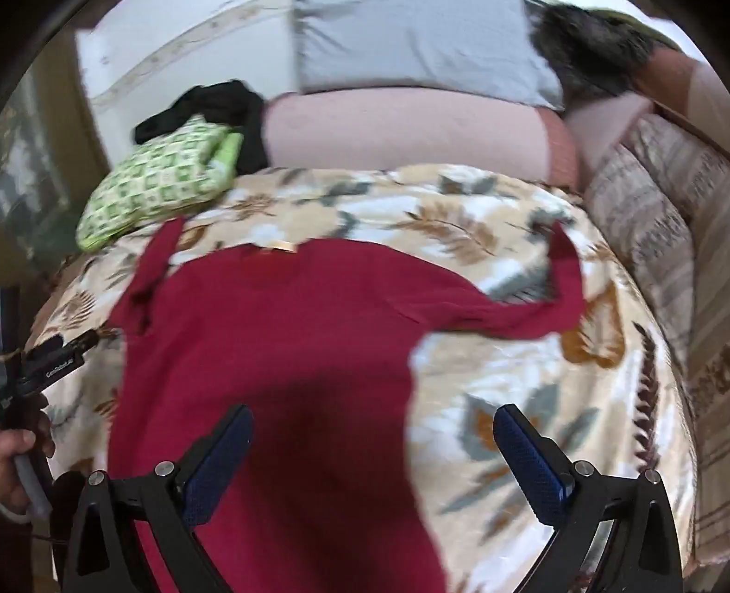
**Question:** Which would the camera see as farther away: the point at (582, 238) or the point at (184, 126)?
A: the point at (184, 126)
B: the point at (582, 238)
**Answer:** A

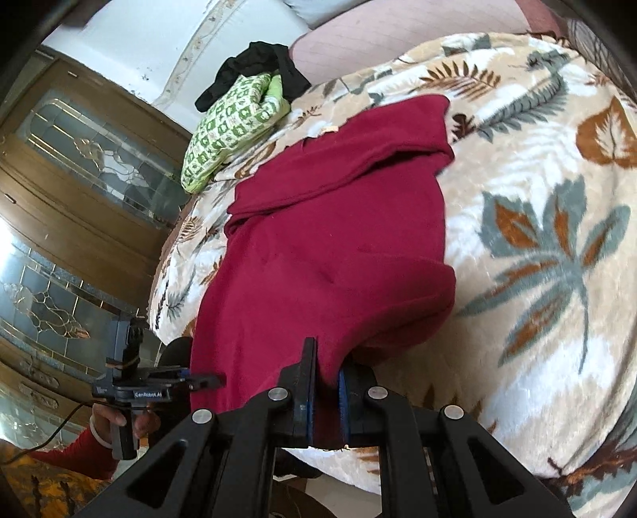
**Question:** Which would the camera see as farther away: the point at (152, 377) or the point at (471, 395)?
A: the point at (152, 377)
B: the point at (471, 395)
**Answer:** A

